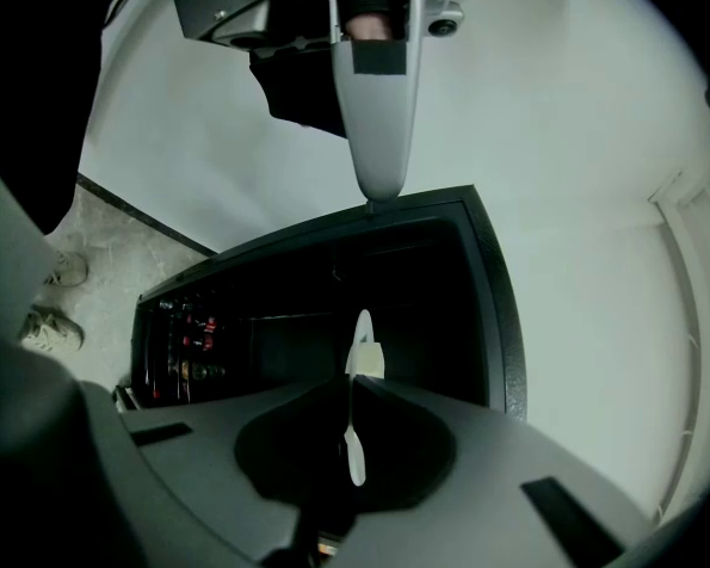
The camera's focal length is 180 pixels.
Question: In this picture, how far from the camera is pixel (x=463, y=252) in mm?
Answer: 138

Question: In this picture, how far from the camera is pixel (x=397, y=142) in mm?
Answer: 67

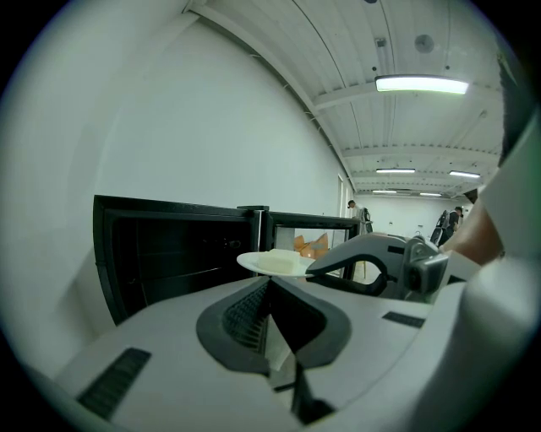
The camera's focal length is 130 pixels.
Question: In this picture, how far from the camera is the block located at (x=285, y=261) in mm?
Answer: 172

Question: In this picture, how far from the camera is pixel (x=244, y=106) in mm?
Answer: 819

